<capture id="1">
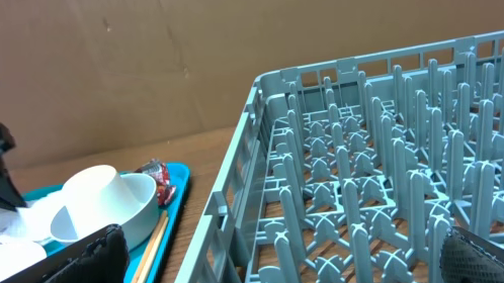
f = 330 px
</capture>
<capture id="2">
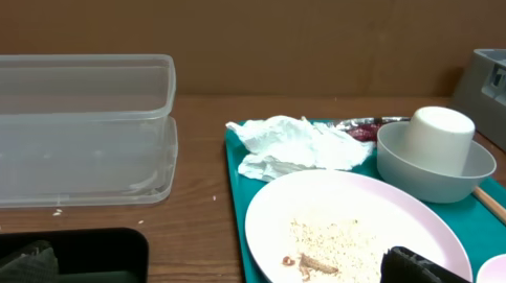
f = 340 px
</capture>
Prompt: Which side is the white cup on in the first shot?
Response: Left.

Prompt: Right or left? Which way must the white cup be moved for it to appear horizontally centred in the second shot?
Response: Left.

